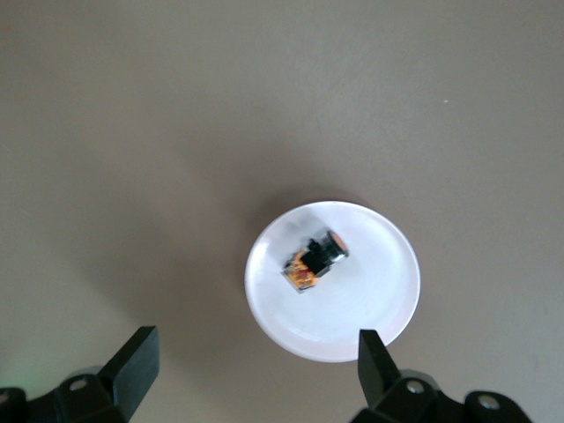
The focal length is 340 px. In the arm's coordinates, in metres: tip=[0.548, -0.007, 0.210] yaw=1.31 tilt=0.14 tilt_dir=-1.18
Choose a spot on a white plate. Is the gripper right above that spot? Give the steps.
White plate: pixel (368, 291)
Spot straight below the gripper: (294, 229)
Error right in the image ≈ 0.083 m
Error up in the image ≈ -0.069 m
Image right, in the arm's axes = (cos(yaw), sin(yaw)) = (cos(1.31), sin(1.31)) = (0.258, 0.966)
Image up, in the arm's axes = (-sin(yaw), cos(yaw)) = (-0.966, 0.258)
Move = error right × image right + error up × image up = 0.083 × (0.258, 0.966) + (-0.069) × (-0.966, 0.258) = (0.088, 0.062) m
Target = tip + move = (0.548, -0.007) + (0.088, 0.062) = (0.636, 0.055) m
Distance to move = √(0.088² + 0.062²) = 0.108 m
Lined up (within 0.02 m)? 0.108 ≥ 0.02, so no
